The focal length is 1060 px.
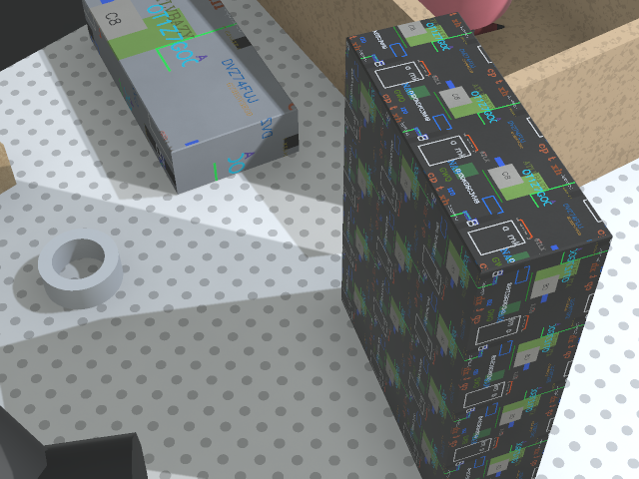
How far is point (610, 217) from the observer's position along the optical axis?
691mm

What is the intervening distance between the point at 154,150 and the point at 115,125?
0.043 m

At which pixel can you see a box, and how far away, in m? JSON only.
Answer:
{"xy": [460, 250], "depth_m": 0.416}

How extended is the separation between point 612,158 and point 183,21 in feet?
1.030

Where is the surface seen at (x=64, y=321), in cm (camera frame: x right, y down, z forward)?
(-15.4, 5.0, 63.9)

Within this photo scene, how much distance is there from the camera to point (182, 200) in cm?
70.2

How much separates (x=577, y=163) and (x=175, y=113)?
26.4 cm

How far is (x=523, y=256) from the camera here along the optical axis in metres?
0.406

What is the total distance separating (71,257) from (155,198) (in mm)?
72

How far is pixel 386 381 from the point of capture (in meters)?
0.590

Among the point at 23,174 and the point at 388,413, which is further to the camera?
the point at 23,174

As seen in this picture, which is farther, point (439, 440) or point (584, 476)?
point (584, 476)

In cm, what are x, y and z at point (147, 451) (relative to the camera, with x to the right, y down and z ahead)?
(-9.5, 11.7, 58.3)

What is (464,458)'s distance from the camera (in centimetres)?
51.9

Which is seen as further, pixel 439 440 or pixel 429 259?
pixel 439 440

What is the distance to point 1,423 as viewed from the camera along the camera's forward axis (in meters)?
0.275

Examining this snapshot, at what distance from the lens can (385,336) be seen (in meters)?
0.566

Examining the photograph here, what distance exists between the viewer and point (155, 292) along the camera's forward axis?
65.3 cm
